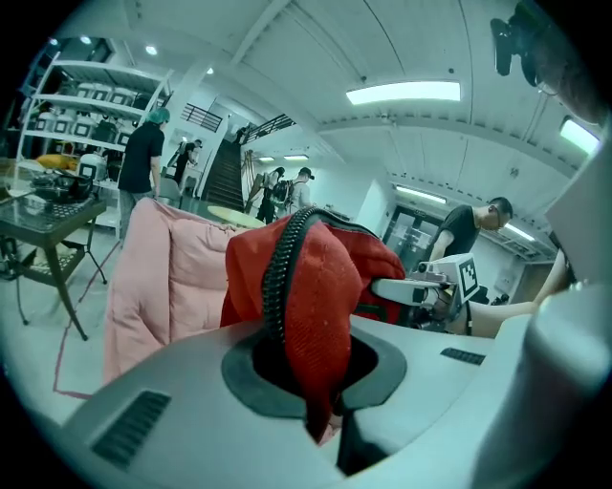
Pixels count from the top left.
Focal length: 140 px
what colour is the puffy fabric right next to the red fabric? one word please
pink
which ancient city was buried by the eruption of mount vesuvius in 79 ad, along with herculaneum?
pompeii
Report the depth value at the stairs located at <222, 172>.
12.5 feet
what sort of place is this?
it's a big indoor workspace with a high white ceiling and bright lights.
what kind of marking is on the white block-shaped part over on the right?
it has a black and white square marker pattern on it.
Tell me the distance from the viewpoint to the surface at <341, 191>.
11.6 feet
